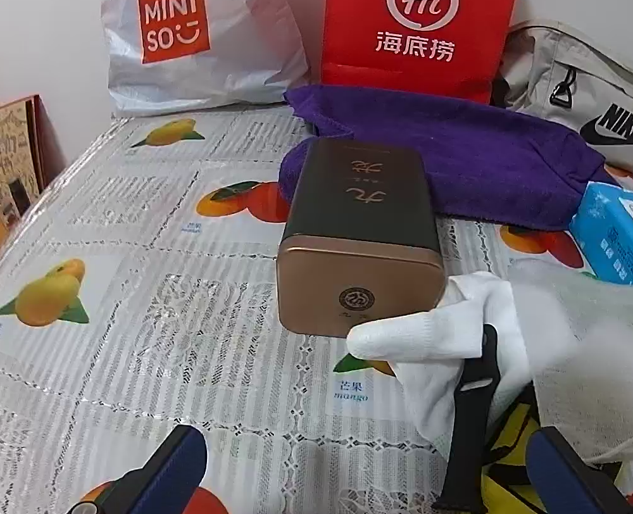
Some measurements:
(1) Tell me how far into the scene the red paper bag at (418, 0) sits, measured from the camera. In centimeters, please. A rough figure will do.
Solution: ~39cm
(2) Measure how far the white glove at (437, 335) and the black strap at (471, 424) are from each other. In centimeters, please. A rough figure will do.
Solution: ~5cm
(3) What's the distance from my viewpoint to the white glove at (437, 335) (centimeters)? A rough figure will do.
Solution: ~16cm
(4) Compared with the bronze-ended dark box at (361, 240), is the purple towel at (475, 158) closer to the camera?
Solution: no
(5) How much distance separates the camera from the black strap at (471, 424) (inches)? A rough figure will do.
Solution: ~6in
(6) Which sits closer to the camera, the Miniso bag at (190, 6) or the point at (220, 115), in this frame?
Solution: the Miniso bag at (190, 6)
